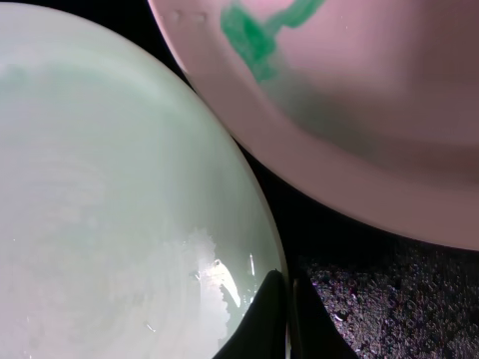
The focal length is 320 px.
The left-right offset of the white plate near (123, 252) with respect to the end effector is 0.062 m to the left.
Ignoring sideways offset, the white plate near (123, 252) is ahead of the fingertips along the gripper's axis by 0.030 m.
